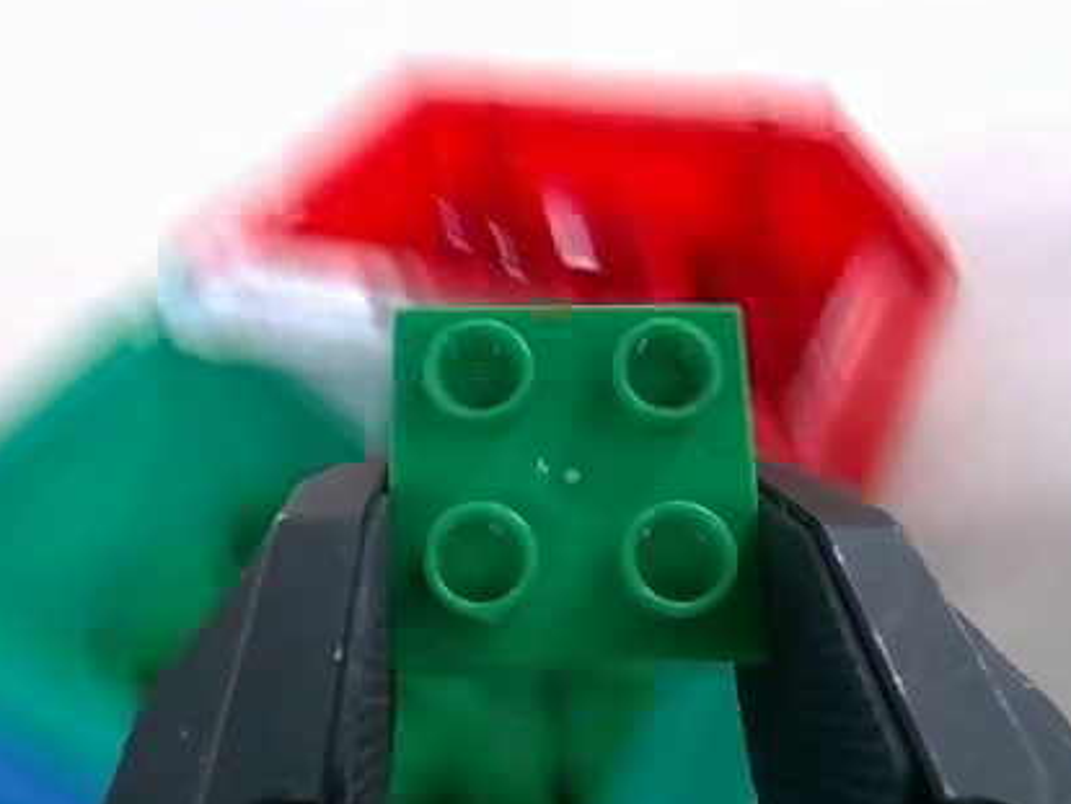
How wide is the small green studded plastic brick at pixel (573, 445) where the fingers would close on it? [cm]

Roughly 3.0 cm.

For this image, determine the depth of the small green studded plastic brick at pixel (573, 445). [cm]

Roughly 8.6 cm.

